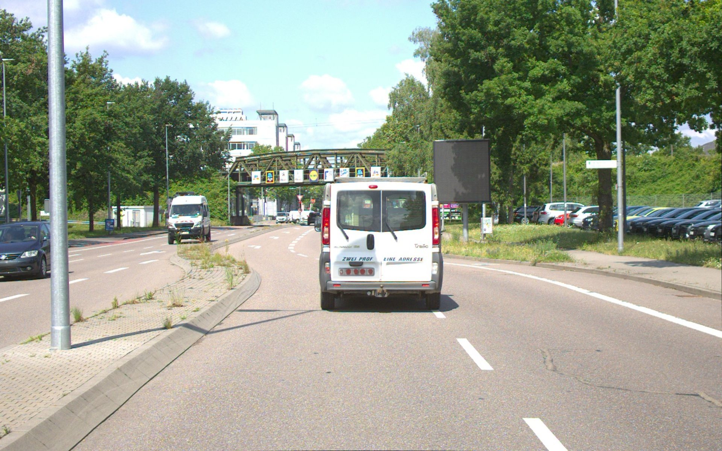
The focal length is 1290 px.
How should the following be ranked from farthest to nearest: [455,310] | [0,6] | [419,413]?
[0,6] > [455,310] > [419,413]

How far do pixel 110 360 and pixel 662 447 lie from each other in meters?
5.27

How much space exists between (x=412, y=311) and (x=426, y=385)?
28.2ft

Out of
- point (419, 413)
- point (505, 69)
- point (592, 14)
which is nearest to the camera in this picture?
point (419, 413)

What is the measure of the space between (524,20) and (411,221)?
28191mm

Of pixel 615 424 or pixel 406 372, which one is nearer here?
pixel 615 424

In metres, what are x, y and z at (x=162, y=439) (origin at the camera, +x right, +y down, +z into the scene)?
(-1.32, 1.45, 8.63)

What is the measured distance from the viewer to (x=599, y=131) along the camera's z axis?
169ft

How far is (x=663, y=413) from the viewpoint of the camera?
10016 mm

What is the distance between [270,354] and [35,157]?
199 ft

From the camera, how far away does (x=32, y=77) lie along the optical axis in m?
73.5

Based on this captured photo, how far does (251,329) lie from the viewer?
54.8 feet

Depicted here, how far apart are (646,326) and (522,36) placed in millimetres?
31296

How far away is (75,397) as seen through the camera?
933 cm

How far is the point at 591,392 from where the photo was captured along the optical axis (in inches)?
436

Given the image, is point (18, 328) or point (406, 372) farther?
point (18, 328)

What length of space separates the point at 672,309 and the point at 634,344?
5724 millimetres

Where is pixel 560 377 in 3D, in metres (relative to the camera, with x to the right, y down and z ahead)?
(1.88, 1.45, 12.02)

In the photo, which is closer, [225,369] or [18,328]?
[225,369]

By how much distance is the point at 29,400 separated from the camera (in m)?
9.17

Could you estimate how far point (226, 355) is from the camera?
13627 millimetres

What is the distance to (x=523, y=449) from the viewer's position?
8.38 metres

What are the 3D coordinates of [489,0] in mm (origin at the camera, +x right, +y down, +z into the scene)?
(4984, -8384, 49249)
